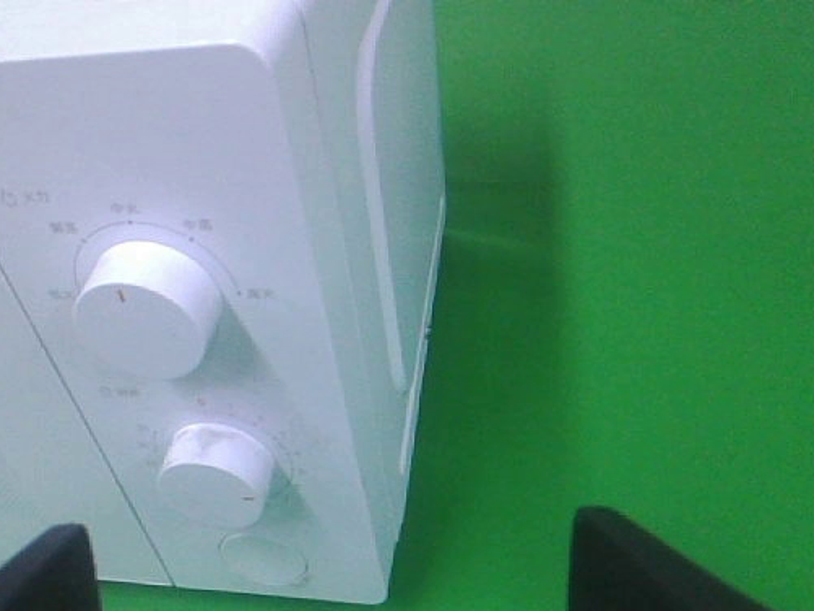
### Sliding the camera sideways to get the round button at (147, 309) out of the shot quickest, which way should it move, left or right?
A. right B. left
A

### Which word, left or right, makes 'the round button at (147, 309) is not to the ___ of the gripper' true from the camera's view?
A. right B. left
A

